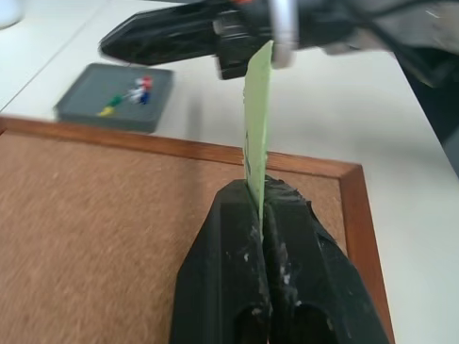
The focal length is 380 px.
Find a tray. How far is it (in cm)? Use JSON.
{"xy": [90, 105], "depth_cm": 33.7}
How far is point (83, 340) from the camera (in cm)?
17.6
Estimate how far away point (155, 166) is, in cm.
26.9
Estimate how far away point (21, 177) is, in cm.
25.4
